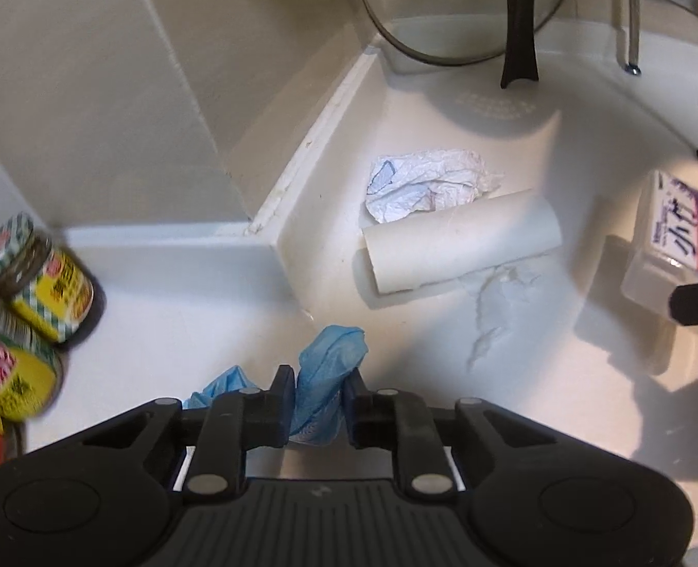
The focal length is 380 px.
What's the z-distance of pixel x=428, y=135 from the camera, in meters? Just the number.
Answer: 0.326
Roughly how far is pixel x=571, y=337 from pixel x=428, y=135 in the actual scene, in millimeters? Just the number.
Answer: 226
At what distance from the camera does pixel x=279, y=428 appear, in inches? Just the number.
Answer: 4.0
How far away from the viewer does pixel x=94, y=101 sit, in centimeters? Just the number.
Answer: 14.4
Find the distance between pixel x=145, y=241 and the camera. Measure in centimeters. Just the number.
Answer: 21.2
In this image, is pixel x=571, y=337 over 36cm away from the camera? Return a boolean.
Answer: False
